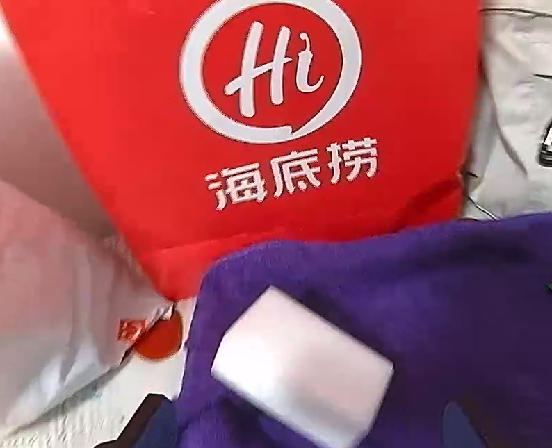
Depth comparison of the surface at (164, 114) and the surface at (154, 428): the farther is the surface at (164, 114).
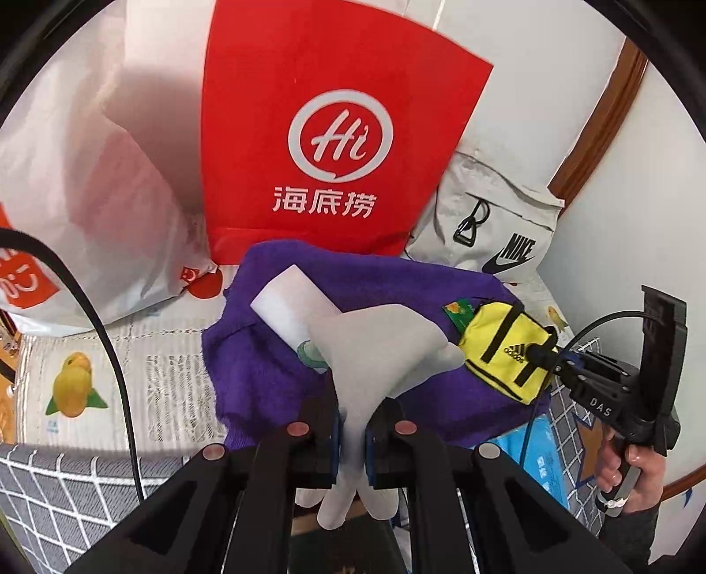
Depth comparison of the surface at (367, 87) and the surface at (407, 266): the farther is the surface at (407, 266).
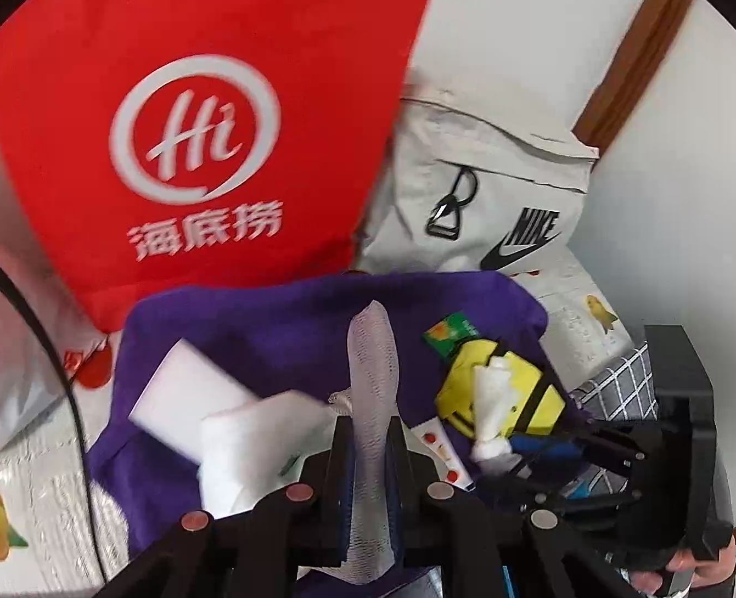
Depth comparison of the surface at (283, 95) and the surface at (457, 323): the farther is the surface at (457, 323).
